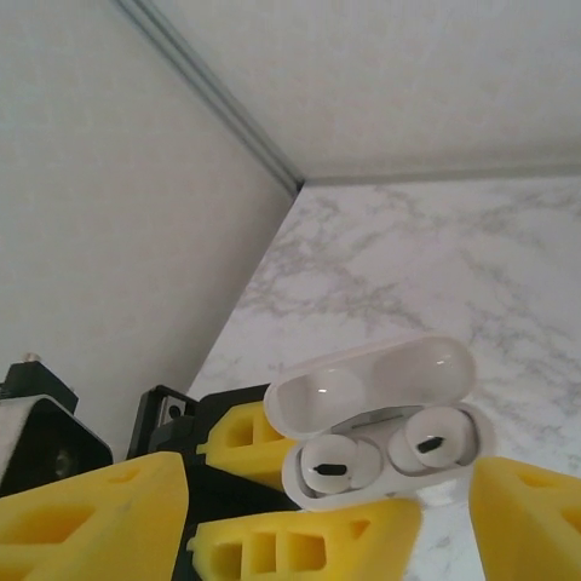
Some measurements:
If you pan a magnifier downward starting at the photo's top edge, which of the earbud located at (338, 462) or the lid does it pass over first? The lid.
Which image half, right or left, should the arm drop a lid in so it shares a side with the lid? Right.
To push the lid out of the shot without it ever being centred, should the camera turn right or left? Left.
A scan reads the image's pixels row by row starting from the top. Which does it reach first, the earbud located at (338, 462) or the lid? The lid.
